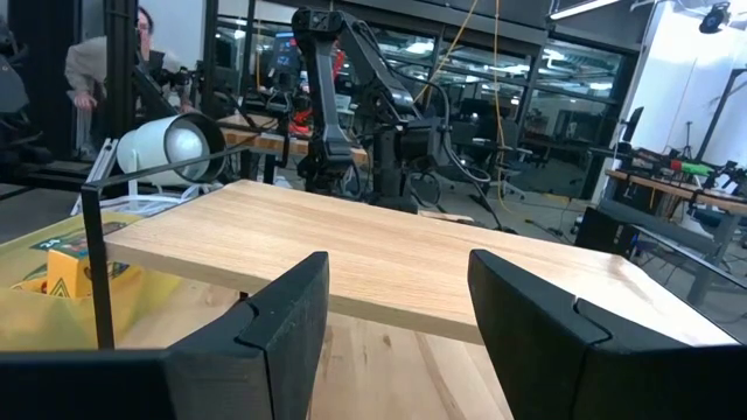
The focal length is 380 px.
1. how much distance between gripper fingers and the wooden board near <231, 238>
Approx. 19.3 cm
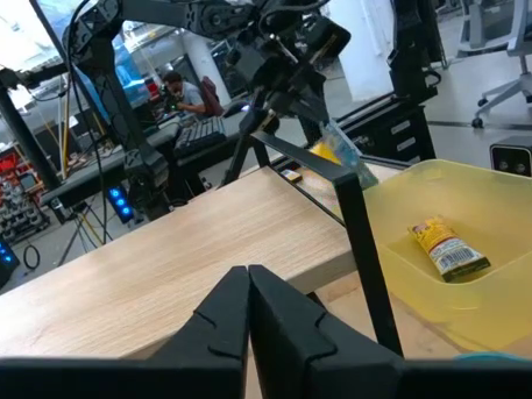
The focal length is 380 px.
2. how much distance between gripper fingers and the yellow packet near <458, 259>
Approx. 30.4 cm
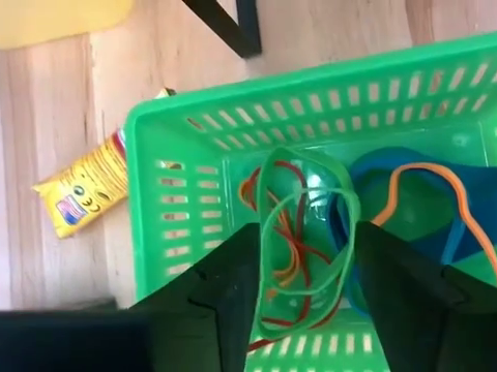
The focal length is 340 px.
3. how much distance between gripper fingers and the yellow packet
Approx. 12.8 cm
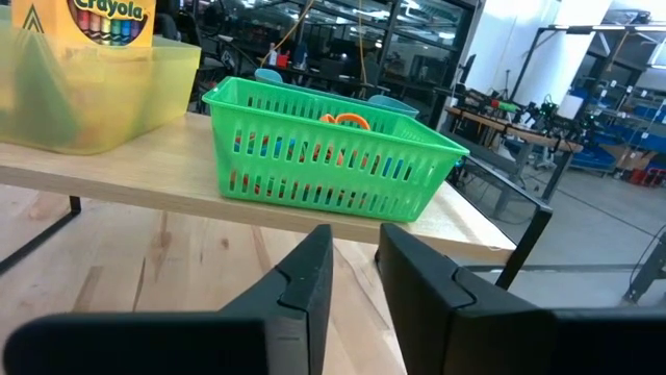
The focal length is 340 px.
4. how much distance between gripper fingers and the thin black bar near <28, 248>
Approx. 37.5 cm
